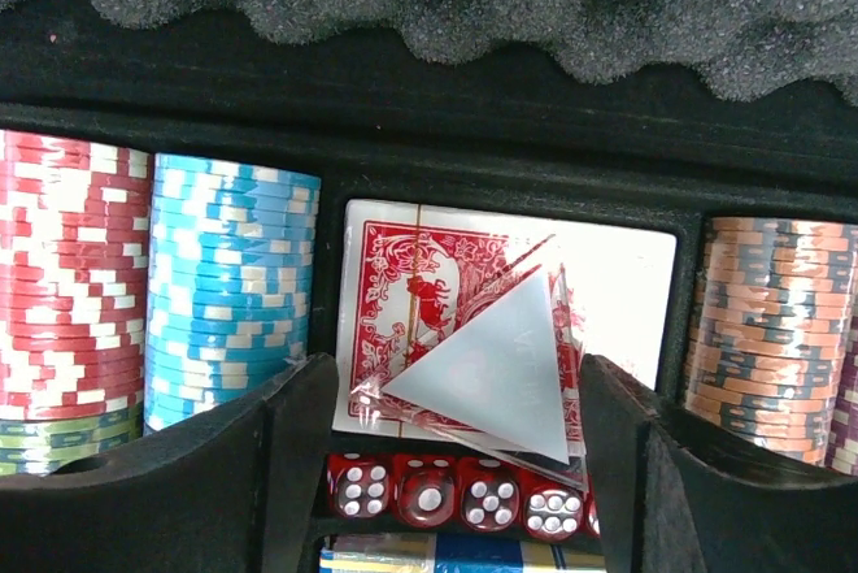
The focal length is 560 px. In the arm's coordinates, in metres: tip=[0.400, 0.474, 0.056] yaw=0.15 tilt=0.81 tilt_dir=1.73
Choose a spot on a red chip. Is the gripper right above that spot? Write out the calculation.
Red chip: pixel (7, 228)
Going straight down, the gripper lands at: (454, 365)
Error right in the picture ≈ -0.101 m
Error up in the picture ≈ 0.035 m
Picture right, in the arm's axes = (cos(yaw), sin(yaw)) = (cos(0.15), sin(0.15)) = (0.989, 0.149)
Picture up, in the arm's axes = (-sin(yaw), cos(yaw)) = (-0.149, 0.989)
Move = error right × picture right + error up × picture up = -0.101 × (0.989, 0.149) + 0.035 × (-0.149, 0.989) = (-0.105, 0.020) m
New position = tip + move = (0.400, 0.474) + (-0.105, 0.020) = (0.295, 0.494) m
Distance to move = √((-0.105)² + 0.020²) = 0.107 m
Lined up (within 0.02 m)? 0.107 ≥ 0.02, so no
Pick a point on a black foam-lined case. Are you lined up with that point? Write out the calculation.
Black foam-lined case: pixel (488, 137)
Going straight down, the gripper lands at: (454, 365)
Error right in the picture ≈ 0.010 m
Error up in the picture ≈ 0.057 m
Picture right, in the arm's axes = (cos(yaw), sin(yaw)) = (cos(0.15), sin(0.15)) = (0.989, 0.149)
Picture up, in the arm's axes = (-sin(yaw), cos(yaw)) = (-0.149, 0.989)
Move = error right × picture right + error up × picture up = 0.010 × (0.989, 0.149) + 0.057 × (-0.149, 0.989) = (0.001, 0.058) m
New position = tip + move = (0.400, 0.474) + (0.001, 0.058) = (0.401, 0.532) m
Distance to move = √(0.001² + 0.058²) = 0.058 m
Lined up (within 0.02 m)? 0.058 ≥ 0.02, so no
